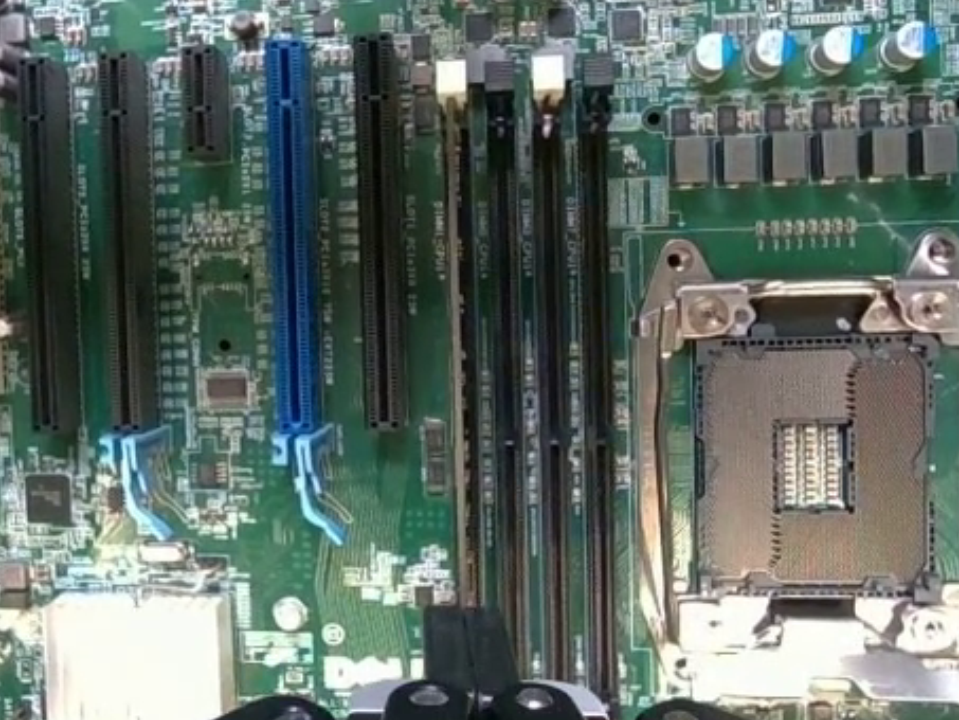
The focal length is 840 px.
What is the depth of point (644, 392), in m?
0.19
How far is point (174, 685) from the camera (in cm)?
19.8
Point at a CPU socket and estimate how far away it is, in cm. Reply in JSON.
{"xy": [811, 437], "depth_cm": 18.7}
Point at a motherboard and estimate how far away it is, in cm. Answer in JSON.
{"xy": [231, 331], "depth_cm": 20.3}
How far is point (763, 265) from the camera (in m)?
0.19
